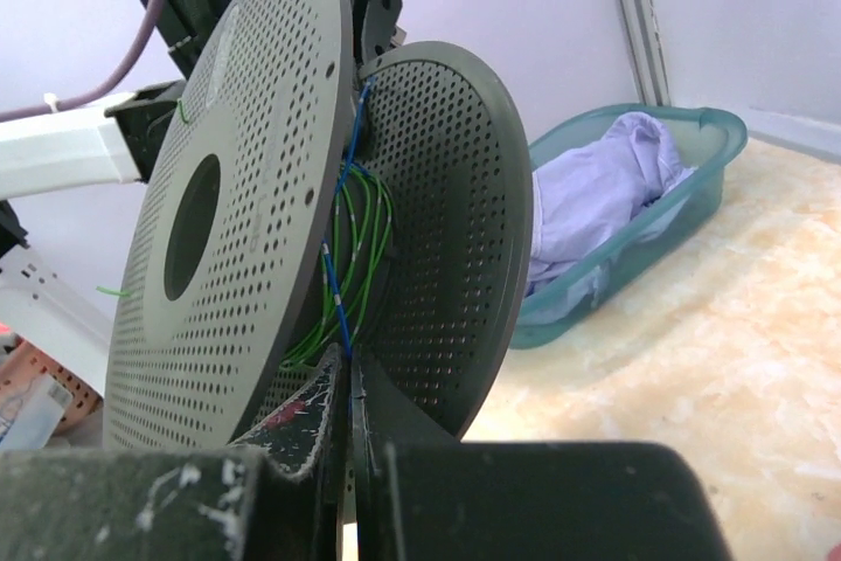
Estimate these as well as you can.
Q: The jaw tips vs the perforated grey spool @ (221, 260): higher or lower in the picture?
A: lower
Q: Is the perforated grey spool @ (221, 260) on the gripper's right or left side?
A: left
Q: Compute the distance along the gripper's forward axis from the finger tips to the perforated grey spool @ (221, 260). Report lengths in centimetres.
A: 1.7
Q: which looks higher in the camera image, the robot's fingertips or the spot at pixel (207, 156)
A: the spot at pixel (207, 156)
